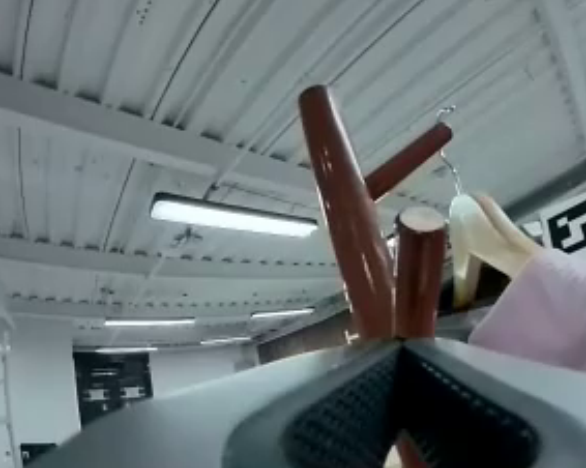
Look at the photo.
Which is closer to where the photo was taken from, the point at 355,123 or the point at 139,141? The point at 139,141
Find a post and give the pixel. 342,208
